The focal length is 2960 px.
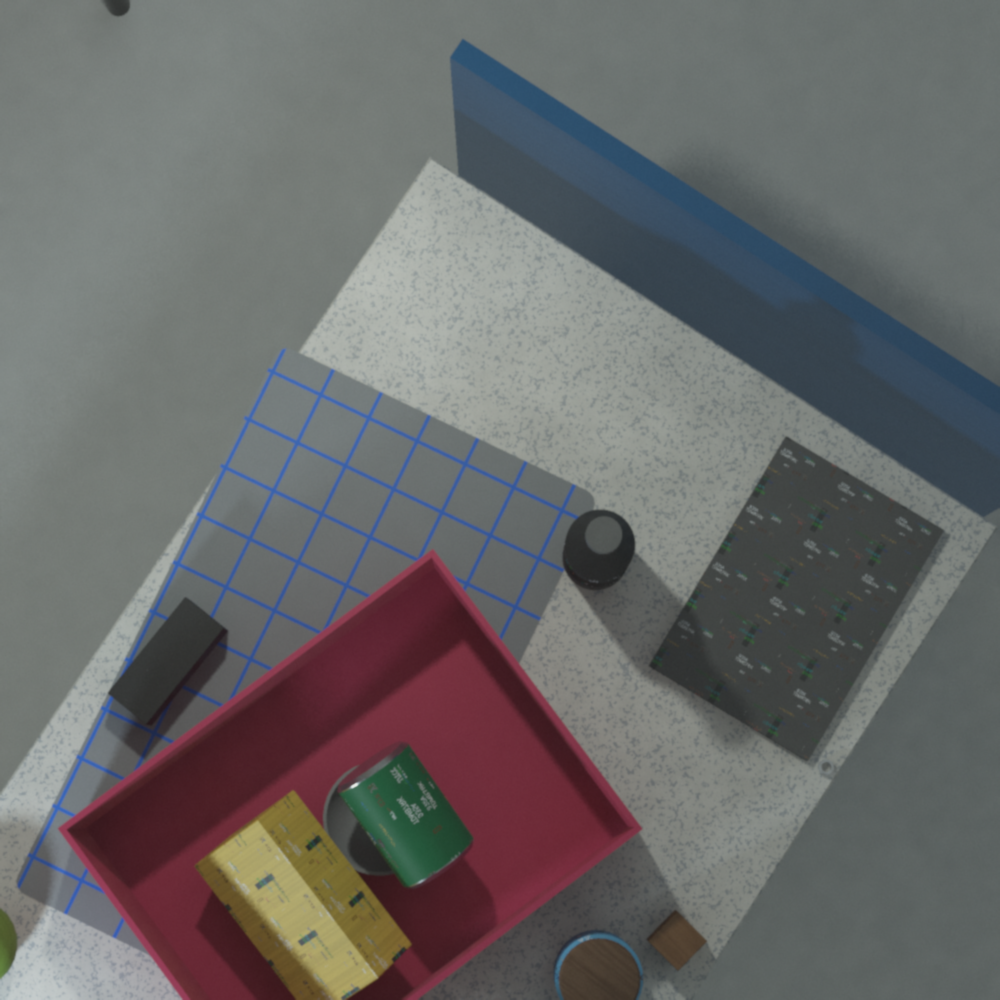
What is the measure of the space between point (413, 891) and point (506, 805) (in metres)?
0.113

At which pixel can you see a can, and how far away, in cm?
[406,815], 253.8 cm

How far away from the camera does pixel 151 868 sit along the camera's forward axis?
2643 millimetres

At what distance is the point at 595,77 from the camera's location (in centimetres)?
349.9

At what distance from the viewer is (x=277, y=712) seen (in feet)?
8.715

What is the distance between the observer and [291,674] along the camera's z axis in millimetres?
2655

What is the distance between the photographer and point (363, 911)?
2.561 metres

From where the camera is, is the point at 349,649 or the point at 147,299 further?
the point at 147,299

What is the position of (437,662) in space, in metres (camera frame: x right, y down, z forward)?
(-0.056, 0.146, 2.661)

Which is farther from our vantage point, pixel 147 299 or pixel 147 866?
pixel 147 299

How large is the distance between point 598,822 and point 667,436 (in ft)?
1.160

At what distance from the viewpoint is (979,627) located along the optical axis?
3.433m

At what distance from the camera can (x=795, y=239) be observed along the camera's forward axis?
348.0 cm

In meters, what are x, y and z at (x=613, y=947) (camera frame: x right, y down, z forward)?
(0.097, 0.382, 2.528)

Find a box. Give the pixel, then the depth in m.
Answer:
[303, 904], 2.540 m

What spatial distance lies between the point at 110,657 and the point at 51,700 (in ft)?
2.574

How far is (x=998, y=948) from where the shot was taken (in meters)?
3.396

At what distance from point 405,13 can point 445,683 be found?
112.8 centimetres
